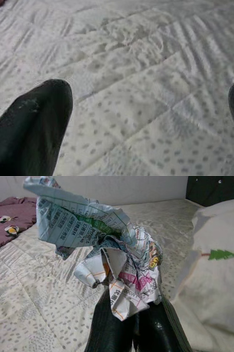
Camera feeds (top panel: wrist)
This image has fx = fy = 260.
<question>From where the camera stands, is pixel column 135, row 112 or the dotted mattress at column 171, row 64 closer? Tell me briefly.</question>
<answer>The closer one is pixel column 135, row 112.</answer>
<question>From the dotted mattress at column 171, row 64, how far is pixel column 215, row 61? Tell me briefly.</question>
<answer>It comes to 9.3 centimetres.</answer>
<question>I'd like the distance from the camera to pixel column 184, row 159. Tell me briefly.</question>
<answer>31.0 centimetres from the camera.</answer>
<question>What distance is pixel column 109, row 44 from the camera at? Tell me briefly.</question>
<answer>It's 52.9 centimetres away.</answer>
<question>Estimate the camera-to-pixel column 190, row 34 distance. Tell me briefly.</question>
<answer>It's 57.8 centimetres away.</answer>
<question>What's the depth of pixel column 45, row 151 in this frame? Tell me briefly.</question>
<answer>It's about 7.8 centimetres away.</answer>
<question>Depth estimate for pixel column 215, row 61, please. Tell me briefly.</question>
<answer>Looks like 49.0 centimetres.</answer>
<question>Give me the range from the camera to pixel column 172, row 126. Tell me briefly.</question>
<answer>Depth: 35.2 centimetres.</answer>
